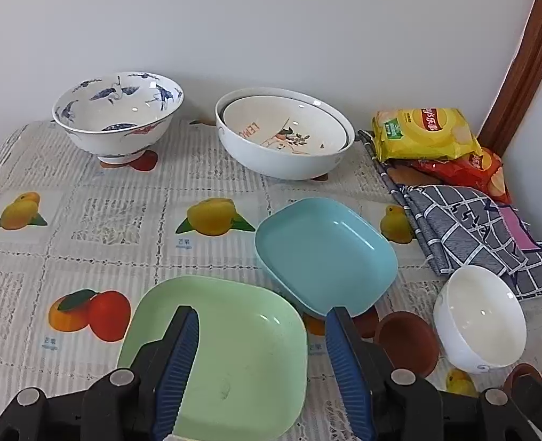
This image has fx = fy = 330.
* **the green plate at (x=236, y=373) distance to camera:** 0.25 m
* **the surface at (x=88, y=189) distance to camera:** 0.36 m
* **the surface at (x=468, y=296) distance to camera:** 0.32 m
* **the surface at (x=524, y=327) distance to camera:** 0.27 m
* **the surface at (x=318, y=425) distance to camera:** 0.23 m
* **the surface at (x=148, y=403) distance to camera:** 0.06 m
